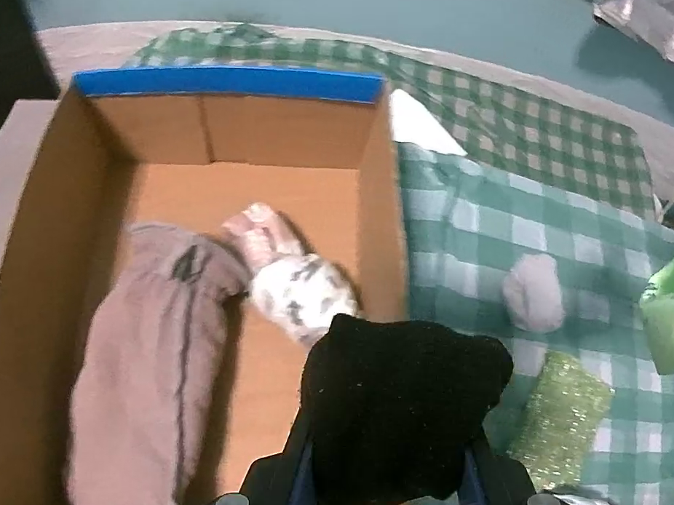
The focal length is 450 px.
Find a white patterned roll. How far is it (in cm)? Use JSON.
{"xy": [300, 292], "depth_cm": 27.6}
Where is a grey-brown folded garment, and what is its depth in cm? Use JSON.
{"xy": [147, 368], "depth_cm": 24.7}
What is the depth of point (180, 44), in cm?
73.9
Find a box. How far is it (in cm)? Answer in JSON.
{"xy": [23, 281], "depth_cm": 20.5}
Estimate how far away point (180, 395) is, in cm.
24.4
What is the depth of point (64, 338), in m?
0.258
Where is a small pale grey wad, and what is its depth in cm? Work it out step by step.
Position in the image: (534, 295)
Opposite edges: (524, 255), (540, 333)
Span in the image = √((540 − 524)² + (333 − 255)²) = 80 px
Physical span ≈ 6.5 cm
Depth = focal length × physical span / span in the image = 450 × 6.5 / 80 = 36.6 cm
